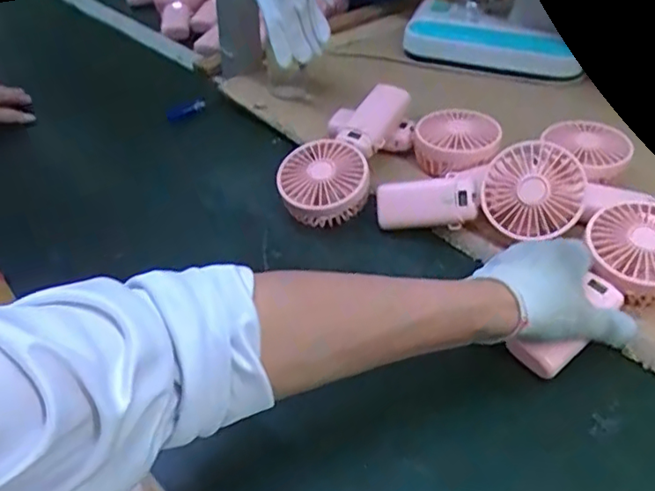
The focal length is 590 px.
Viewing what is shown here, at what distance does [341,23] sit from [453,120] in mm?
380

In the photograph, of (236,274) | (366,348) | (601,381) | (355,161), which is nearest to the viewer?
(236,274)

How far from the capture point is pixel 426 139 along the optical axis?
589 mm

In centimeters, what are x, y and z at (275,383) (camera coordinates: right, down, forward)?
(-2.9, 7.7, 32.8)

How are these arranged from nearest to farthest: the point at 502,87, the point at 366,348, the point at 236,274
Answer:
the point at 236,274 < the point at 366,348 < the point at 502,87

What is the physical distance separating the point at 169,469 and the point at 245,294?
0.513ft

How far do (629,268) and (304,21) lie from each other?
390 millimetres

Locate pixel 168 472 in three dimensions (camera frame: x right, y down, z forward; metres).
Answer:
(-0.102, 0.146, 0.377)

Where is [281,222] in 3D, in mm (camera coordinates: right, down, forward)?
(-44, -22, 564)

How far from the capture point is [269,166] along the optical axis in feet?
1.829

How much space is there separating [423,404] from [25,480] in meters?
0.265

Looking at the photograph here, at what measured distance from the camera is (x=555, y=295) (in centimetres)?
40.1

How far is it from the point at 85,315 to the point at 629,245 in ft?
1.323

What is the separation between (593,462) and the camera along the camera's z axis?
0.394m

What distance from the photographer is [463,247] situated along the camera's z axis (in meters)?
0.541

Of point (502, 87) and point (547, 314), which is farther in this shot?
point (502, 87)

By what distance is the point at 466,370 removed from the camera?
0.436 meters

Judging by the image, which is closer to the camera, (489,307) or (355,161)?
(489,307)

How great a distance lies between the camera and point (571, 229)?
49.4 centimetres

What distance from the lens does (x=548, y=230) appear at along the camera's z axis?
50.7 centimetres

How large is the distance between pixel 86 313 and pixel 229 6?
1.490 ft

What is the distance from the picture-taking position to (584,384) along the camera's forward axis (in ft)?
1.421

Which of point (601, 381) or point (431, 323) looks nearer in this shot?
point (431, 323)
